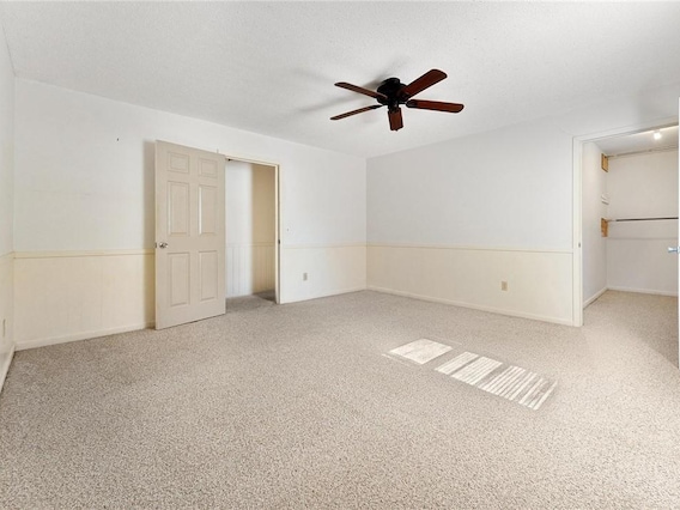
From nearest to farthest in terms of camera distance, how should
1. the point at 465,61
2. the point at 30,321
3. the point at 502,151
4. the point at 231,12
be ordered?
the point at 231,12 → the point at 465,61 → the point at 30,321 → the point at 502,151

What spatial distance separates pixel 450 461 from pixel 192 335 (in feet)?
8.46

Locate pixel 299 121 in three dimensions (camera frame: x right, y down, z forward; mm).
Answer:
(-458, -1563, 3657)

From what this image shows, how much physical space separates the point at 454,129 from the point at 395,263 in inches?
85.9

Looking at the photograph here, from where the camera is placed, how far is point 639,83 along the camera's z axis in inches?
102

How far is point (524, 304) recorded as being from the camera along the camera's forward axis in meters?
3.58

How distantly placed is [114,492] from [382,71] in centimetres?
291

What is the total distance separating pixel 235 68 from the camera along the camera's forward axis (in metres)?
2.53

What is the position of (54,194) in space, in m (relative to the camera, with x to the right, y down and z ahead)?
(-2.52, -0.54, 2.87)

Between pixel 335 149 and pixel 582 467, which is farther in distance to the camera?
pixel 335 149

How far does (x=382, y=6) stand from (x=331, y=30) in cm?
37

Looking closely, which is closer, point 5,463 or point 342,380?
point 5,463

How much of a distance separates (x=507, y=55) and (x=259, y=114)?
2448 millimetres

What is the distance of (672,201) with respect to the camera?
469cm

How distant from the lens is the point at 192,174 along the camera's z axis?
11.4ft

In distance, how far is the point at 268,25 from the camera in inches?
78.4

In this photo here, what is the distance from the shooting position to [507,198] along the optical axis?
3.71m

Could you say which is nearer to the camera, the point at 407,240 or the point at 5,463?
the point at 5,463

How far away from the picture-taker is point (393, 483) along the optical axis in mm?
1187

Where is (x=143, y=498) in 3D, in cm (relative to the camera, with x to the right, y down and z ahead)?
(-70, 87, 115)

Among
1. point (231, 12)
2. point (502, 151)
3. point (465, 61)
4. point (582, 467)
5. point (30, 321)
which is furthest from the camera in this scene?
point (502, 151)

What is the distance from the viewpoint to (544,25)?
1.90 metres

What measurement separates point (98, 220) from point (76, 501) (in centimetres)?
265
